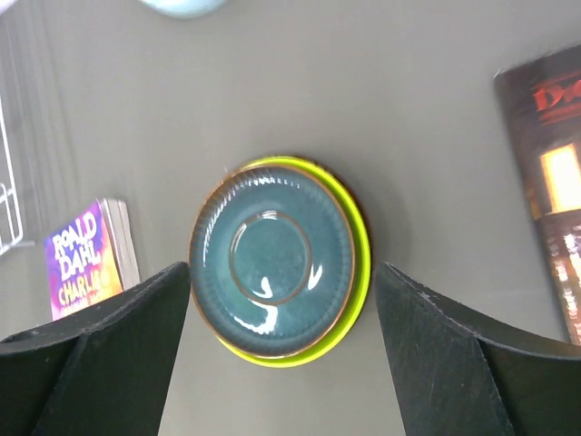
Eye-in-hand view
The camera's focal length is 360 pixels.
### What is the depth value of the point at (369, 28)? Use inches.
In camera coordinates, the point at (369, 28) has a depth of 10.9 in.

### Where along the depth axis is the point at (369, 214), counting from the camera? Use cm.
Along the camera's viewing axis, the point at (369, 214) is 26.3 cm out.

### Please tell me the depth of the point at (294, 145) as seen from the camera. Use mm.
The z-distance from the camera to the point at (294, 145) is 296 mm.

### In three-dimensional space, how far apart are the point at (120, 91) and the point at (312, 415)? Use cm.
The direct distance between the point at (120, 91) and the point at (312, 415) works out to 38.4 cm.

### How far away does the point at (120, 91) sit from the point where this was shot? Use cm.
From the viewpoint of this photo, the point at (120, 91) is 39.9 cm away.

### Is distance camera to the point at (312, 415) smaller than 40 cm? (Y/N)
Y.

